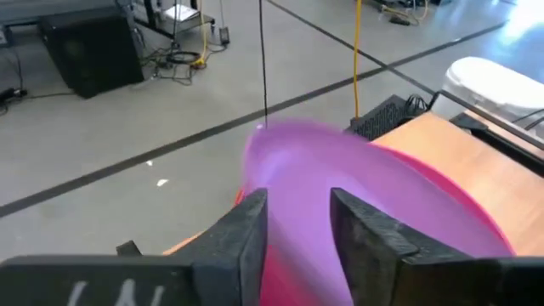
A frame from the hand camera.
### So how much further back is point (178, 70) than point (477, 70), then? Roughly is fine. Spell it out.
One hundred ten centimetres.

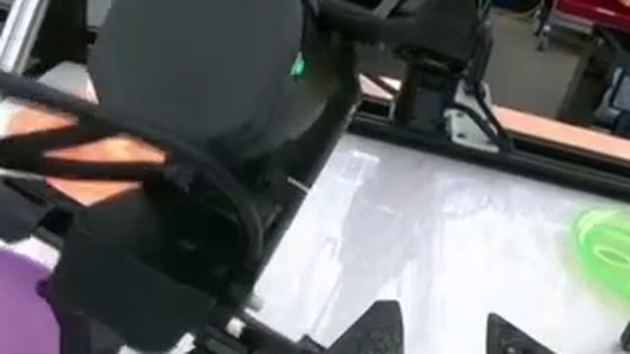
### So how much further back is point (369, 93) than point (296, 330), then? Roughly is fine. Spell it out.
Thirty centimetres.

